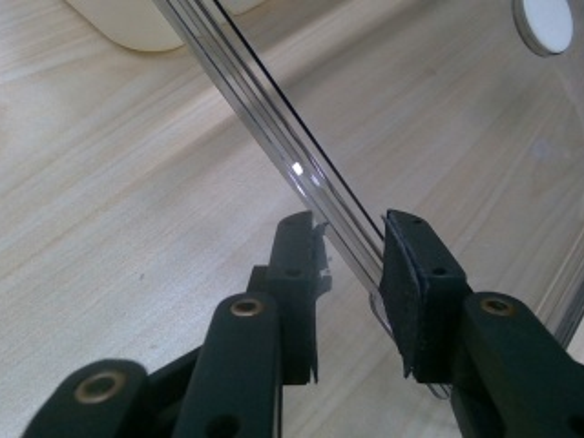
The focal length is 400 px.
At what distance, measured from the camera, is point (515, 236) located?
0.569 feet

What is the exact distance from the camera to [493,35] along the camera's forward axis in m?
0.236

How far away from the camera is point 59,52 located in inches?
7.11

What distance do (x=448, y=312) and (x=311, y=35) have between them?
0.181 meters

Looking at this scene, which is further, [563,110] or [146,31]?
[563,110]

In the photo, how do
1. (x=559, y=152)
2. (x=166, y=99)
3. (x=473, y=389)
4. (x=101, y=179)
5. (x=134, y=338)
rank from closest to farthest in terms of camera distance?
(x=473, y=389)
(x=134, y=338)
(x=101, y=179)
(x=166, y=99)
(x=559, y=152)

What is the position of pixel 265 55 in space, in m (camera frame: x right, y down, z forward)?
(-0.013, -0.081, 0.198)

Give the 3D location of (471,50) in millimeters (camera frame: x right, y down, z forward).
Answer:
(106, -99, 226)

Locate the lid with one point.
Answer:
(309, 172)

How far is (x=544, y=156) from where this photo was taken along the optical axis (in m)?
0.197

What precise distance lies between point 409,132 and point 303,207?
0.229ft

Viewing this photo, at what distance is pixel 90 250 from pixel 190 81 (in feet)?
0.290

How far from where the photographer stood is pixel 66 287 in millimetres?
138

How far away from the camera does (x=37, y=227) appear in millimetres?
145

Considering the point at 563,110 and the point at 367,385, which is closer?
the point at 367,385

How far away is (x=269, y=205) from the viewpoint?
0.533 ft

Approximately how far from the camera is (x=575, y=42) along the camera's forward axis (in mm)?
239

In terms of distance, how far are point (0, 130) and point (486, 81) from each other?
234 millimetres
